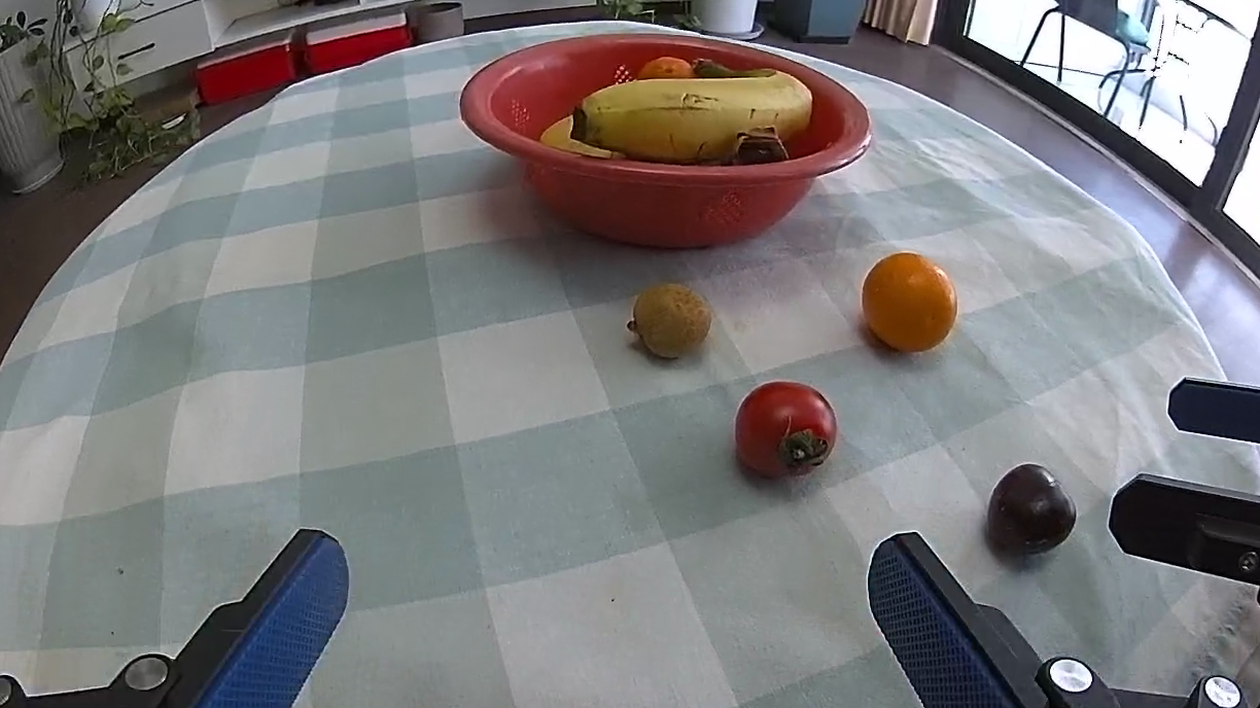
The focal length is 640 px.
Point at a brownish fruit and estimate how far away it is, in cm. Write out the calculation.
Location: (670, 318)
Endpoints: (632, 311), (709, 332)
Size in the image = √((709 − 632)² + (332 − 311)²) = 80 px
Physical size ≈ 2.8 cm
Depth = focal length × physical size / size in the image = 640 × 2.8 / 80 = 22.4 cm
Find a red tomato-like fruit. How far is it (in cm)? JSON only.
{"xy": [783, 428], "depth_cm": 17.9}
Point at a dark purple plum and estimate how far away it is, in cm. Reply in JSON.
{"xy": [1030, 508], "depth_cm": 15.9}
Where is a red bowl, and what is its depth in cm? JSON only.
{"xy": [668, 207], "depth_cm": 24.3}
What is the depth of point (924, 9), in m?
2.05
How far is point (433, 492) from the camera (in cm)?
18.7
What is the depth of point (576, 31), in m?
0.53
